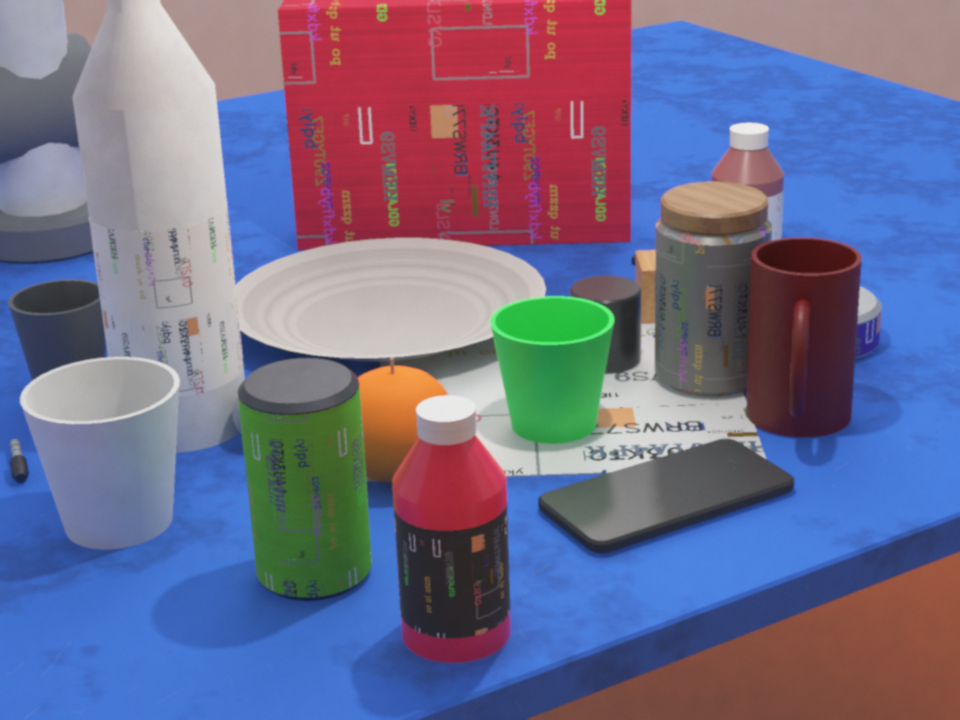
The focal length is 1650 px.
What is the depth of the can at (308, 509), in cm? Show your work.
Real size ≈ 13.3 cm
Edges: (295, 359), (317, 599)
Apparent size = √((317 - 295)² + (599 - 359)²) = 241 px
Distance = focal length · real size / apparent size = 1650 · 13.3 / 241 = 91.1 cm
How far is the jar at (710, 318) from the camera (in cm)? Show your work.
Real size ≈ 14.6 cm
Edges: (708, 396), (715, 182)
Apparent size = √((715 - 708)² + (396 - 182)²) = 214 px
Distance = focal length · real size / apparent size = 1650 · 14.6 / 214 = 112.6 cm
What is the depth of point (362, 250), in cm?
136.7
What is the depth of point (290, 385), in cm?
89.0
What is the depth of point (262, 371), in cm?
90.8
